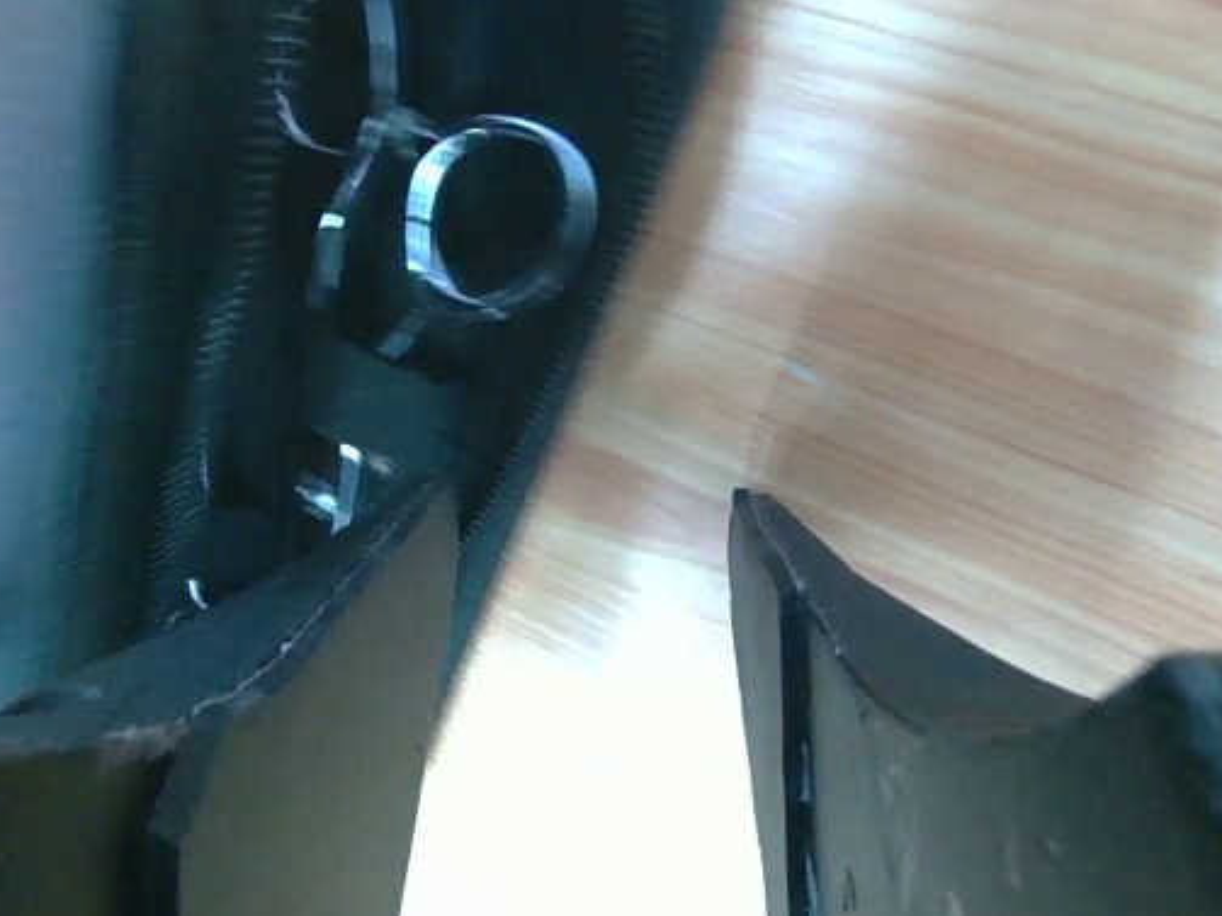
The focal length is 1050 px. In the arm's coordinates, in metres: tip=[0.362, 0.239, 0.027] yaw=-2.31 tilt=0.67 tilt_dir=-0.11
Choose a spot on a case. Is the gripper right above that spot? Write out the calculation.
Case: at (52, 168)
Spot straight below the gripper: (625, 474)
Offset right in the picture ≈ -0.075 m
Offset up in the picture ≈ 0.047 m
Picture right, in the arm's axes = (cos(yaw), sin(yaw)) = (cos(-2.31), sin(-2.31)) = (-0.674, -0.739)
Picture up, in the arm's axes = (-sin(yaw), cos(yaw)) = (0.739, -0.674)
Move = offset right × picture right + offset up × picture up = -0.075 × (-0.674, -0.739) + 0.047 × (0.739, -0.674) = (0.085, 0.024) m
New position = tip + move = (0.362, 0.239) + (0.085, 0.024) = (0.447, 0.263) m
Distance to move = √(0.085² + 0.024²) = 0.088 m
Lined up (within 0.02 m)? 0.088 ≥ 0.02, so no
